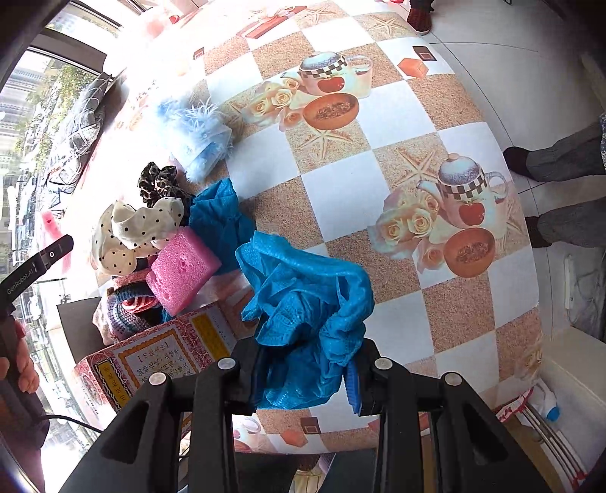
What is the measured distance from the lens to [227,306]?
0.220m

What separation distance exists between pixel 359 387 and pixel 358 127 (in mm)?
195

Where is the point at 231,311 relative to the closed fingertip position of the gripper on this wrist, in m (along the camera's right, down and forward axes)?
(-0.075, 0.015, 0.090)

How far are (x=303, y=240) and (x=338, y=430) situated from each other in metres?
0.199

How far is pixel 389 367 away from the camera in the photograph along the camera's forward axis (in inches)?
2.98

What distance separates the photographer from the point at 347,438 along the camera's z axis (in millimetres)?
194

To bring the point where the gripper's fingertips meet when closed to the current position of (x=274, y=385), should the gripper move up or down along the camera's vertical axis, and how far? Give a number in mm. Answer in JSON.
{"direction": "down", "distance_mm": 18}

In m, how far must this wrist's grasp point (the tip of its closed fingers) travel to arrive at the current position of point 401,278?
0.095

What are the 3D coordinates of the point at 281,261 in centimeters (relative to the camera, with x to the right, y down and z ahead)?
(-1.0, 0.1, 10.2)

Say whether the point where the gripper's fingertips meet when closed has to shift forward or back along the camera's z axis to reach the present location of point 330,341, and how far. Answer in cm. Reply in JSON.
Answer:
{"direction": "back", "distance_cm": 4.4}

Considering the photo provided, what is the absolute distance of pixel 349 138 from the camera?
0.595ft

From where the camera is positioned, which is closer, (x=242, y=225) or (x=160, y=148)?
(x=242, y=225)

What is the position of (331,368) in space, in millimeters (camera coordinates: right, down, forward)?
(11, 43, 86)

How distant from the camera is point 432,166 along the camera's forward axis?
0.165m

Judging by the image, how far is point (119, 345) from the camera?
0.104 m

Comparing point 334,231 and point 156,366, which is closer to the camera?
point 156,366

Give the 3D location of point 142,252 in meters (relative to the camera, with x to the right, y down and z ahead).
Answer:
(-0.143, -0.006, 0.168)

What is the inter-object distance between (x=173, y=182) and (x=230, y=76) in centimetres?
14.4

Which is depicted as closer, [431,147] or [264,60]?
[431,147]

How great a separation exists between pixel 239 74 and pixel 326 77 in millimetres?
104

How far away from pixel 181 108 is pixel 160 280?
179 mm

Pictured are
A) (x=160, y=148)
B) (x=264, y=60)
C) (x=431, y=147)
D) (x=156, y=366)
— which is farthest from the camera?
(x=160, y=148)

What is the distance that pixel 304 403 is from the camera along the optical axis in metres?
0.091

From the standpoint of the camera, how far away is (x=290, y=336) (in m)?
0.088

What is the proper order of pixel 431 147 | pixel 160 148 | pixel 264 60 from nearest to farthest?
pixel 431 147 < pixel 264 60 < pixel 160 148

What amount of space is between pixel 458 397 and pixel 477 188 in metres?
0.177

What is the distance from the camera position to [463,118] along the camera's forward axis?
15.0 centimetres
